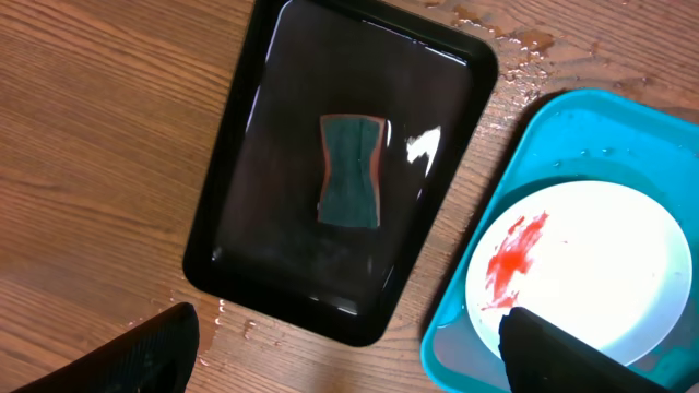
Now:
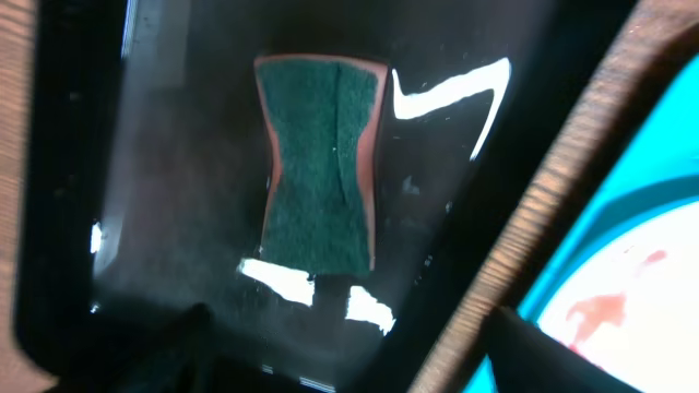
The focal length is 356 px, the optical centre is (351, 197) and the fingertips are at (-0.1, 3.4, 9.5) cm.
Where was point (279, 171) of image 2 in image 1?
[329, 172]
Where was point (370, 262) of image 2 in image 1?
[378, 221]
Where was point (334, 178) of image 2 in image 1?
[358, 175]
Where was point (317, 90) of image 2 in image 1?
[351, 131]
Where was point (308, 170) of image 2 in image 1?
[345, 170]
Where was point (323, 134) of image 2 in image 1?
[353, 152]
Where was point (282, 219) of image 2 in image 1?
[331, 197]
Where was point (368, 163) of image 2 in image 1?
[376, 168]
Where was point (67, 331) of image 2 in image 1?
[200, 270]
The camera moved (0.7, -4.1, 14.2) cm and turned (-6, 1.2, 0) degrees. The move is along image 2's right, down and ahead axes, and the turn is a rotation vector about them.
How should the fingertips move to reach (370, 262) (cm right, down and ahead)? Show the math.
In image 1: (378, 221)
Lens distortion: small
Corrected for the turn = (378, 221) rotated by (6, -1.2, 0) degrees = (370, 184)
Shift in y = 184 - 262 = -78 px
Pixels from centre = 184 - 197 = -13 px
Depth = (focal length · move down - pixels from centre · move ahead) / shift = (356 · (-4.1) - (-13) · 14.2) / (-78) = (-1459.6 - (-184.6)) / (-78) = -1275 / (-78) = 16.3 cm
Right of the camera = (x - centre x) · depth / focal length = (370 - 351) · 16.3 / 356 = 0.9 cm
Down from the camera = (y - centre y) · depth / focal length = (262 - 197) · 16.3 / 356 = 3.0 cm
Offset = (right, down, depth) - fingertips = (0.9, 3.0, 16.3) - (-0.1, 3.4, 9.5) = (1.0, -0.4, 6.8) cm
If I closed now, would that point be between the fingertips? no
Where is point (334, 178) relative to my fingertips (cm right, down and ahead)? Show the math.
In image 1: (358, 175)
Lens distortion: small
Corrected for the turn = (358, 175) rotated by (6, -1.2, 0) degrees = (351, 137)
Shift in y = 137 - 178 = -41 px
Pixels from centre = 137 - 197 = -60 px
Depth = (focal length · move down - pixels from centre · move ahead) / shift = (356 · (-4.1) - (-60) · 14.2) / (-41) = (-1459.6 - (-852)) / (-41) = -607.6 / (-41) = 14.8 cm
Right of the camera = (x - centre x) · depth / focal length = (334 - 351) · 14.8 / 356 = -0.7 cm
Down from the camera = (y - centre y) · depth / focal length = (178 - 197) · 14.8 / 356 = -0.8 cm
Offset = (right, down, depth) - fingertips = (-0.7, -0.8, 14.8) - (-0.1, 3.4, 9.5) = (-0.6, -4.2, 5.3) cm
If I closed now, would that point be between the fingertips? no
